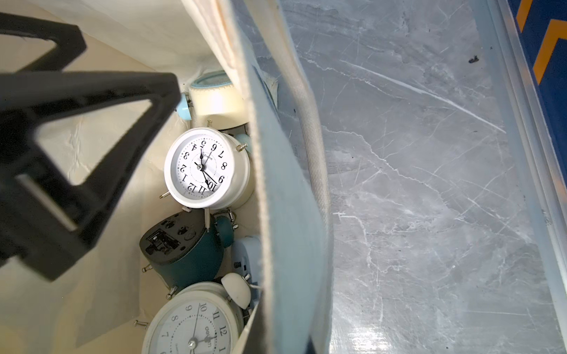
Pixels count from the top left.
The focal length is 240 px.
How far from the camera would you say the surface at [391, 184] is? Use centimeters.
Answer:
32.3 cm.
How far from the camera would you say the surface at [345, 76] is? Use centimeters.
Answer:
34.8 cm.
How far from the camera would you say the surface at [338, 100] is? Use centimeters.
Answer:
34.5 cm.
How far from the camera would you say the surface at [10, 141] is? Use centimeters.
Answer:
7.1 cm.
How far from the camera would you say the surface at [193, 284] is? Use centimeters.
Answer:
27.2 cm.
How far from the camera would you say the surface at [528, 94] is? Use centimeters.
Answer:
35.5 cm.
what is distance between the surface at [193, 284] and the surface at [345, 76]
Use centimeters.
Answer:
32.8 cm.
